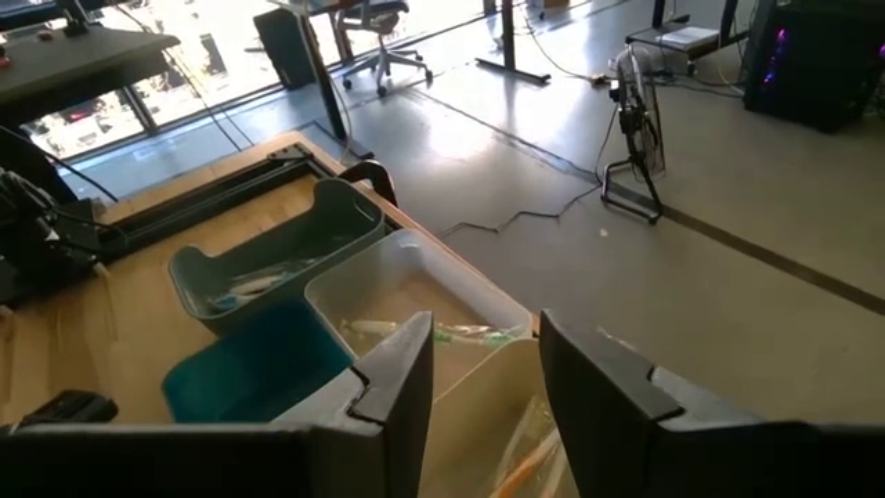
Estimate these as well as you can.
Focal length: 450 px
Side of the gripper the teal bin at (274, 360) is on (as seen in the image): left
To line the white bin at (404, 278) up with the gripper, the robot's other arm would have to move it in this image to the right.
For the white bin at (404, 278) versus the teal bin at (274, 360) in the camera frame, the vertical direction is up.
